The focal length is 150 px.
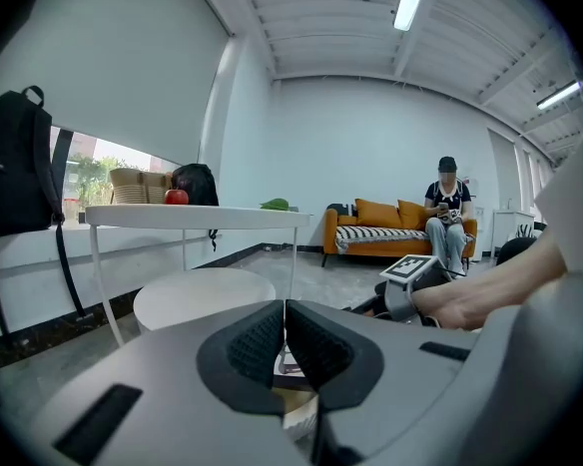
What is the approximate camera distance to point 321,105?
181.5 cm

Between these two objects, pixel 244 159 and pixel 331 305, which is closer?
pixel 331 305

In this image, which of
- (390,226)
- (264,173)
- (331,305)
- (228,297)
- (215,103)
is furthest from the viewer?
(264,173)

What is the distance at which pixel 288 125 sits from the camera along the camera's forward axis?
190.6 cm

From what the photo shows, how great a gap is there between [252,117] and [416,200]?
7.713 feet

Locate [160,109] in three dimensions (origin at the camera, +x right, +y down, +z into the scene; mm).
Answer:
(-813, -777, 578)

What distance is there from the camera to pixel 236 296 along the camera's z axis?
42.8cm

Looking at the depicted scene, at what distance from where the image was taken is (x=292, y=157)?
1944mm

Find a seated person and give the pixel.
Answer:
[447, 224]

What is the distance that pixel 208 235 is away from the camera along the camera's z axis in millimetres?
964

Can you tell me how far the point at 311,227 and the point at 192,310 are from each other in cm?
178.2

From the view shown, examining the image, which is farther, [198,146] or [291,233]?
[291,233]

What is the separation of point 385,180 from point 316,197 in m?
0.98

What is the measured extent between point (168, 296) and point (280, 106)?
8.660 ft

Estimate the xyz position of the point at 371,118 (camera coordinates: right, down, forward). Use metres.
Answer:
(1.190, -1.646, 1.737)

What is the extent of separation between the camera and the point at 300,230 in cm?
202.3

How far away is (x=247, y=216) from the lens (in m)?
0.19

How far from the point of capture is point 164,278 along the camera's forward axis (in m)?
0.46

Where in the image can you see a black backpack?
(10, 164)
